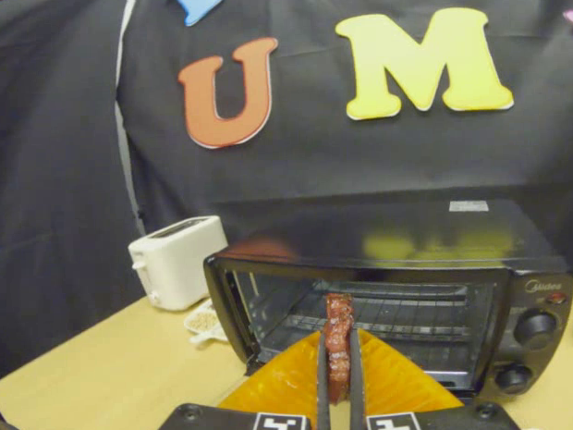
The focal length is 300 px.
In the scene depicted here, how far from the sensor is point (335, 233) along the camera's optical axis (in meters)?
0.330

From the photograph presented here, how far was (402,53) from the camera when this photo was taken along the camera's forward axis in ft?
1.666

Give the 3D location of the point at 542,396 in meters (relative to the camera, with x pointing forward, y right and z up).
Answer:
(0.164, 0.262, -0.227)

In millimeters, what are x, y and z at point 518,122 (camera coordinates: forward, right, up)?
(427, 451, 216)

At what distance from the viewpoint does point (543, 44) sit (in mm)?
339

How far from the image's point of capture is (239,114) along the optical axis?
2.318 feet

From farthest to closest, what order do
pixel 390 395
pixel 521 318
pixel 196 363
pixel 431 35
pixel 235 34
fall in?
pixel 235 34, pixel 431 35, pixel 196 363, pixel 521 318, pixel 390 395

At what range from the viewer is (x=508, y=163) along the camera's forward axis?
458 mm

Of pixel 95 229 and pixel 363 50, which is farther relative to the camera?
pixel 95 229

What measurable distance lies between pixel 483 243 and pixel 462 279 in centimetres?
6.1

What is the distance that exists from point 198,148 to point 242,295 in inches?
23.55

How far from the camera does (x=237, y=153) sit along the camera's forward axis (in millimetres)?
740

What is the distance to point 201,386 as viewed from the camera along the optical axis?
331mm

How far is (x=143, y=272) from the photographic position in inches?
21.72

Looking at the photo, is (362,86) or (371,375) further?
(362,86)

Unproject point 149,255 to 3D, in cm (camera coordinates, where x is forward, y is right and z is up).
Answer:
(52.8, -27.0, -8.7)

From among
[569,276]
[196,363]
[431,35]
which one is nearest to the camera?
[569,276]

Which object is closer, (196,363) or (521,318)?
(521,318)

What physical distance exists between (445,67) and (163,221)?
94.5 cm

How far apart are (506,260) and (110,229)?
1.056 metres

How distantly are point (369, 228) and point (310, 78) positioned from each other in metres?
0.468

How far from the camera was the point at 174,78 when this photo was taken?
776mm

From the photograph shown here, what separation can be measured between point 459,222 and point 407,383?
25.9cm
